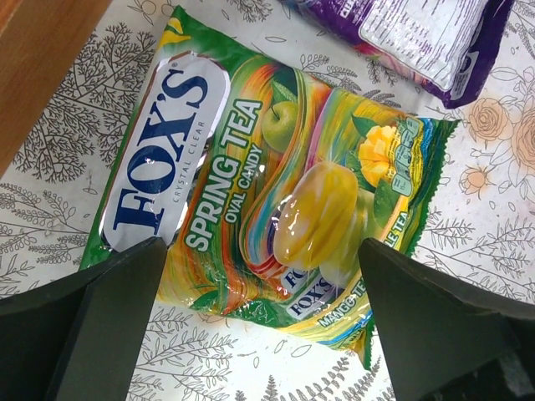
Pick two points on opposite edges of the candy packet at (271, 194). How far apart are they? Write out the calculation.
Physical size ≈ 14.2 cm
Edges: (124, 135), (411, 250)
Size in pixels = √((411 − 124)² + (250 − 135)²) = 309 px
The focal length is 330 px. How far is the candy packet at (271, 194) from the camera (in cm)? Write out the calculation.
Depth = focal length × physical size / size in pixels = 330 × 14.2 / 309 = 15.2 cm
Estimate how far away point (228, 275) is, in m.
0.143
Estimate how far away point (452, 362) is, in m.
0.078
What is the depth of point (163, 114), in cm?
13.3
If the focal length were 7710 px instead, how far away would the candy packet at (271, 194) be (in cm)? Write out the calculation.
Depth = focal length × physical size / size in pixels = 7710 × 14.2 / 309 = 354.3 cm
